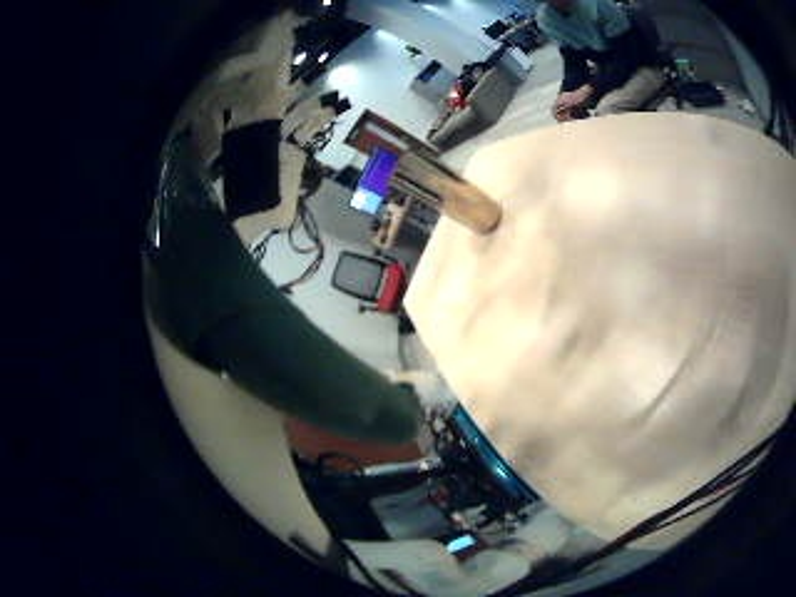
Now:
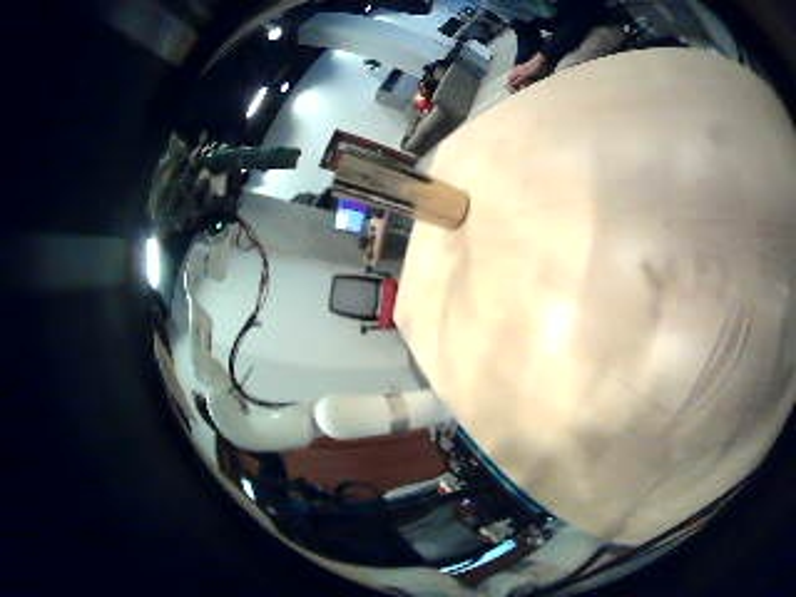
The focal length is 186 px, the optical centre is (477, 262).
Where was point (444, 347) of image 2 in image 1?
[457, 334]
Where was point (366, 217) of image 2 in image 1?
[384, 201]
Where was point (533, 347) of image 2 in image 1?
[542, 341]
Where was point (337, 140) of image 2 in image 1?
[364, 120]
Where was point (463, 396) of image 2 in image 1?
[470, 380]
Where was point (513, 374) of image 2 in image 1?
[521, 362]
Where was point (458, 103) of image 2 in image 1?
[491, 107]
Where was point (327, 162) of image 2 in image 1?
[350, 139]
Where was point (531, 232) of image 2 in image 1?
[554, 251]
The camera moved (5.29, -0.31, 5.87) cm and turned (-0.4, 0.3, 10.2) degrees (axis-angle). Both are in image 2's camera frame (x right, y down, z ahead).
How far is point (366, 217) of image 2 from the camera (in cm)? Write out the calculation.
Same point in image 1: (384, 201)
Lens distortion: too large to triangulate
Depth: about 185.4 cm
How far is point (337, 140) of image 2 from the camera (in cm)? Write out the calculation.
Same point in image 1: (364, 120)
Lens distortion: too large to triangulate
Depth: about 241.3 cm
